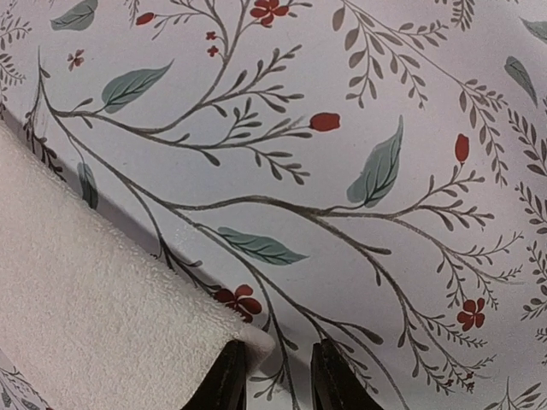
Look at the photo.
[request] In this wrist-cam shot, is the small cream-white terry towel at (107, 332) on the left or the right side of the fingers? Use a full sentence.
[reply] With the gripper as reference, the small cream-white terry towel at (107, 332) sits to the left.
